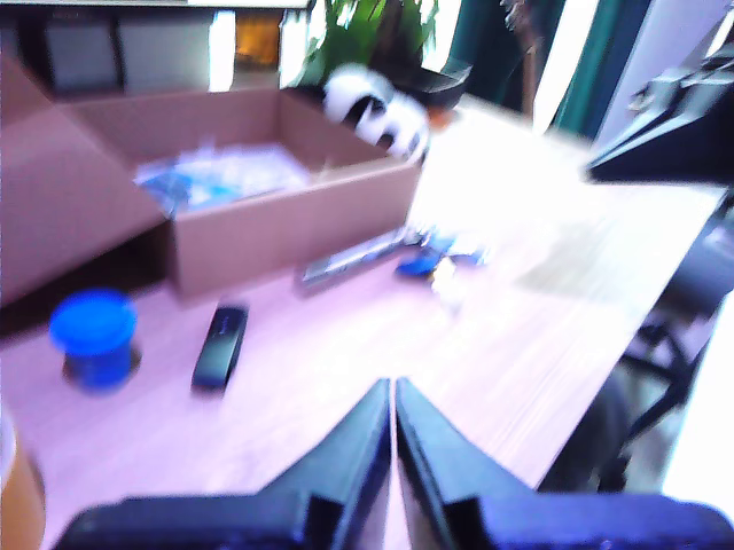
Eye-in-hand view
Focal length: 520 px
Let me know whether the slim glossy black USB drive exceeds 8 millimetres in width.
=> yes
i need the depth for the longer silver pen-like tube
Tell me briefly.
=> 375 millimetres or so.
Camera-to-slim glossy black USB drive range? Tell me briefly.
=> Somewhere near 283 millimetres.
